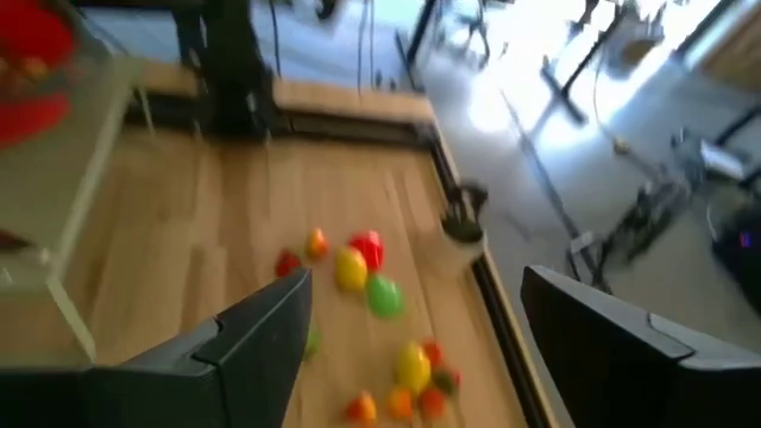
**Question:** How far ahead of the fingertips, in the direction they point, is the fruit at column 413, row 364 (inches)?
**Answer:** 10.3

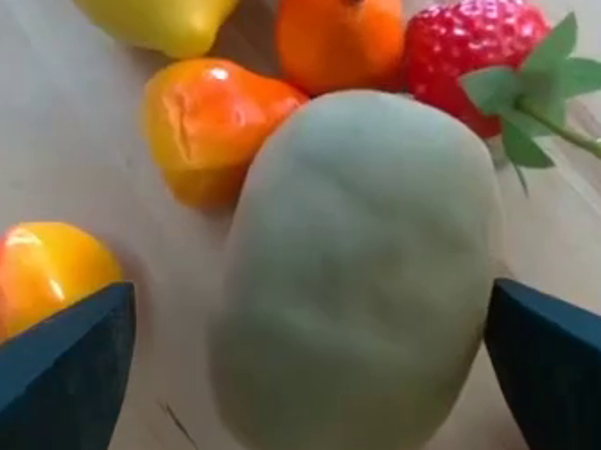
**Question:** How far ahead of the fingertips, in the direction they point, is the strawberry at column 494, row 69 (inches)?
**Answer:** 0.7

